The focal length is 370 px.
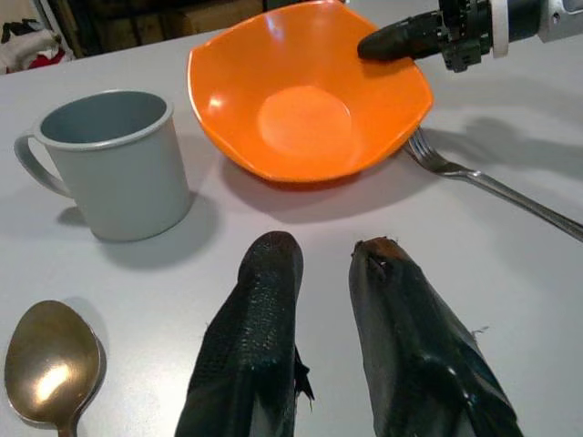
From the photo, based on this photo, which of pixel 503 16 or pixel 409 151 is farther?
pixel 409 151

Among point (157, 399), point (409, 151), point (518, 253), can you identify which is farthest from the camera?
point (409, 151)

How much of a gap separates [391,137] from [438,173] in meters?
0.063

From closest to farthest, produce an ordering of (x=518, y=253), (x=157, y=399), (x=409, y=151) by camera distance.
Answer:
1. (x=157, y=399)
2. (x=518, y=253)
3. (x=409, y=151)

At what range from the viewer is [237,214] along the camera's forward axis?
12.03 inches

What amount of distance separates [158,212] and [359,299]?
224 mm

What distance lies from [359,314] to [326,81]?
327mm

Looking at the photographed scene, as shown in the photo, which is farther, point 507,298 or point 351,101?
point 351,101

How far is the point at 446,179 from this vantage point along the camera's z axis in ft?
1.078

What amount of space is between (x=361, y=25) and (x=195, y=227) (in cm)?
23.7

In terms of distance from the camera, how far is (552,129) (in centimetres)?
38.7

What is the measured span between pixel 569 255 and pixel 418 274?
24.9cm

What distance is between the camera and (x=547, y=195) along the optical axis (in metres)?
0.308

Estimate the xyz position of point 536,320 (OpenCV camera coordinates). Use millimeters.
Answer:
(147, 60, 224)

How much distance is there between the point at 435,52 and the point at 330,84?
0.104 meters

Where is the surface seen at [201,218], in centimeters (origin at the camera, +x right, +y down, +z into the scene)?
(-7.4, -0.2, 30.1)

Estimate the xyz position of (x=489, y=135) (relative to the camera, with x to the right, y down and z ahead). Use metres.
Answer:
(0.204, -0.090, 0.384)

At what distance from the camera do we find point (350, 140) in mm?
340

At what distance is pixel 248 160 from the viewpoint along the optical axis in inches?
11.64

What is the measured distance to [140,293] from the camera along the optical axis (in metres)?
0.248

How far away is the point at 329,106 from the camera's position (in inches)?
14.37

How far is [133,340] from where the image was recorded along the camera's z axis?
0.223 metres

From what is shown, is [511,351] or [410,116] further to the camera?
[410,116]
